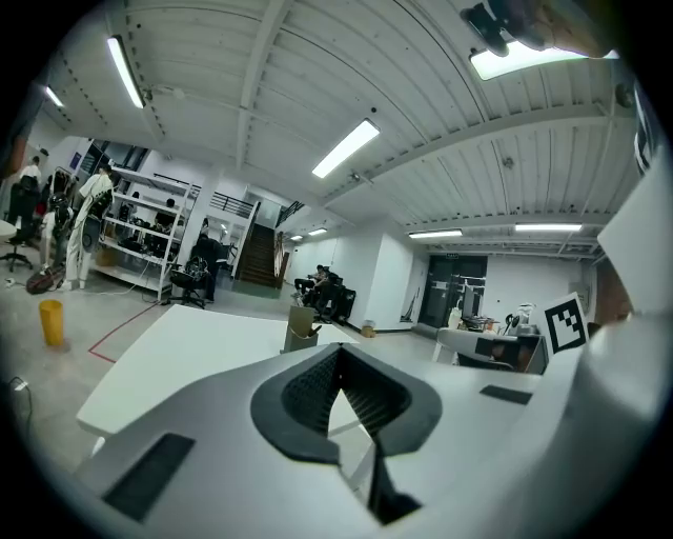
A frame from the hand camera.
The pen holder at <301, 327> sits forty-six centimetres from the camera.
Relative to the camera, pixel <471, 179> sits at a depth of one hundred seventy-four centimetres.
Of pixel <386, 303> and pixel <248, 154>, the one with the larger depth is pixel <386, 303>.
The depth at pixel <346, 174> is two hundred fifty-four centimetres.
